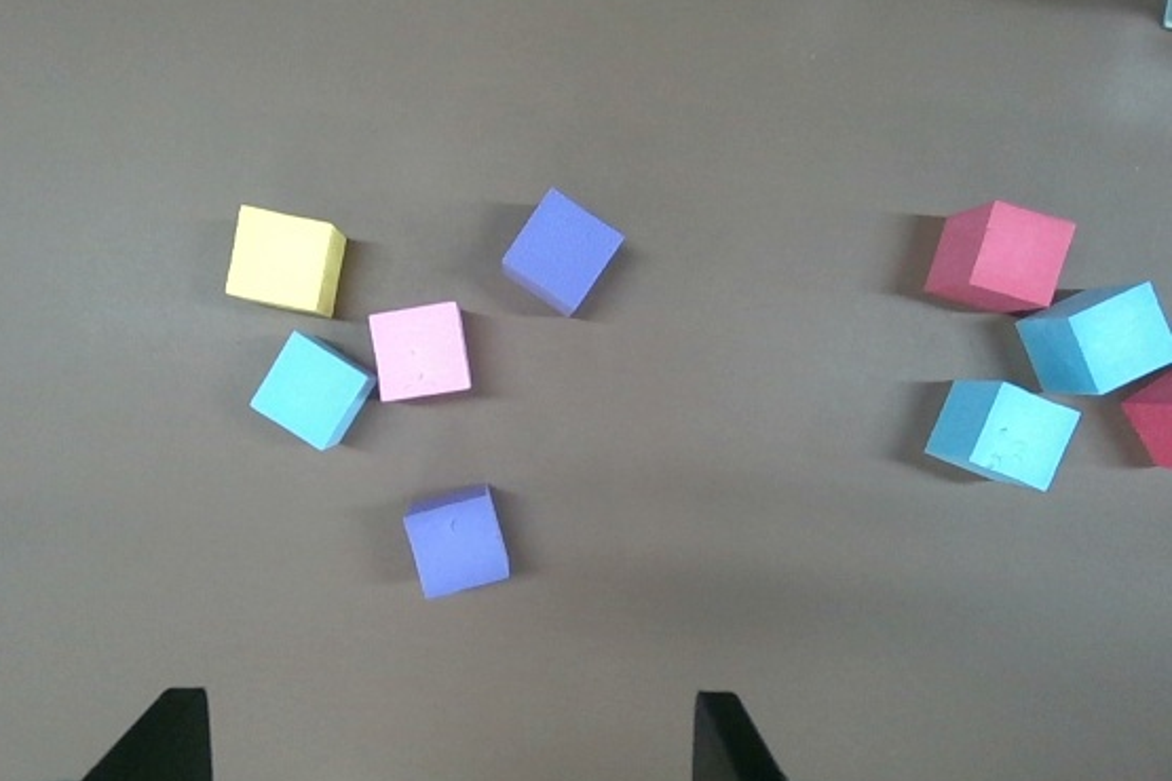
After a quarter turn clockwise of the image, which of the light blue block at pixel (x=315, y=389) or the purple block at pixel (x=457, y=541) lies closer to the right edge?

the light blue block

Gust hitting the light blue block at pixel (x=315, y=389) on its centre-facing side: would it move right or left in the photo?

left

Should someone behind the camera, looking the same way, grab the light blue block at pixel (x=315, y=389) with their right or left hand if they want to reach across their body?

right

